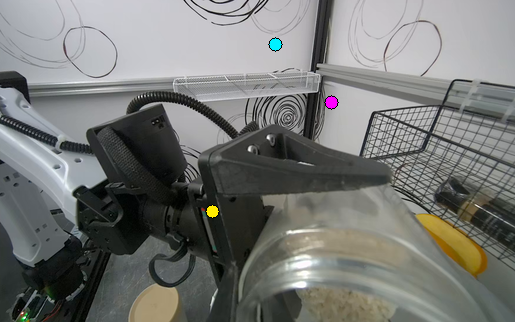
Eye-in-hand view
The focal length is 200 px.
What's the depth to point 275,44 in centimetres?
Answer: 64.1 centimetres
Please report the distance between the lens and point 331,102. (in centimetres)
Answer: 69.6 centimetres
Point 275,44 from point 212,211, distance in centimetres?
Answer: 65.9 centimetres
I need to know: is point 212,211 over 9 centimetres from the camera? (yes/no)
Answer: yes
